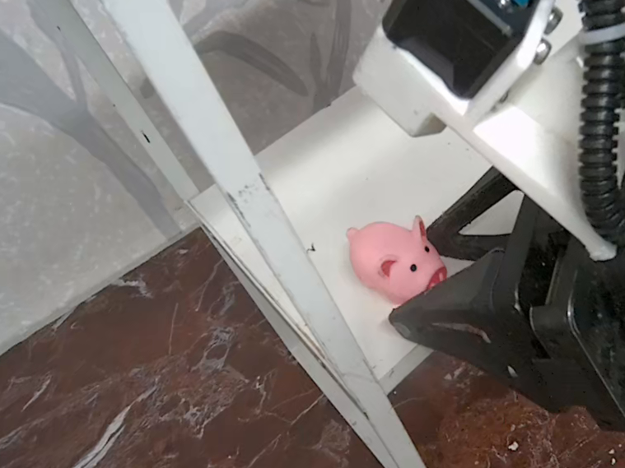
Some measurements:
(1) Which is closer: the surface at column 412, row 126, the surface at column 401, row 238? Tell me briefly.
Solution: Closer: the surface at column 412, row 126
(2) I want to know how far the pig seen at column 396, row 260 is from the camera. Tell me briefly.
Solution: Approximately 9.5 inches.
(3) Please tell me the depth of the surface at column 515, row 280 as seen from the camera. Tell me briefly.
Solution: 6.2 inches or so.
(4) From this vantage point, how far off is the surface at column 427, row 125? Answer in a sentence.
Solution: It's roughly 6.0 inches from the lens.
(5) how far away is the surface at column 302, row 210 from the camera in this shot
Tell me briefly.
Solution: Approximately 13.1 inches.
(6) Which is nearest the camera out of the surface at column 621, row 389 and the surface at column 538, row 57? Answer in a sentence.
Solution: The surface at column 538, row 57 is closest.
